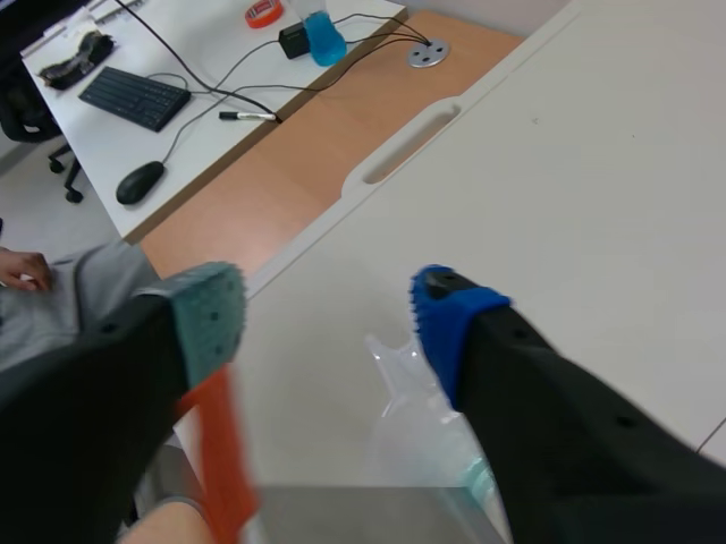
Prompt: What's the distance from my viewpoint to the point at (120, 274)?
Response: Approximately 104.9cm.

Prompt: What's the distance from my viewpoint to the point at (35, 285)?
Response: Approximately 96.7cm.

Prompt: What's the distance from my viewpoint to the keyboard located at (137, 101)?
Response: Approximately 100.9cm.

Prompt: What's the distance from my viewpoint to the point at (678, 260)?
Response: Approximately 24.9cm.

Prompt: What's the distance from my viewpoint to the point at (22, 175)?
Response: Approximately 269.0cm.

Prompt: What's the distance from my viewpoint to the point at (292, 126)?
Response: Approximately 80.6cm.

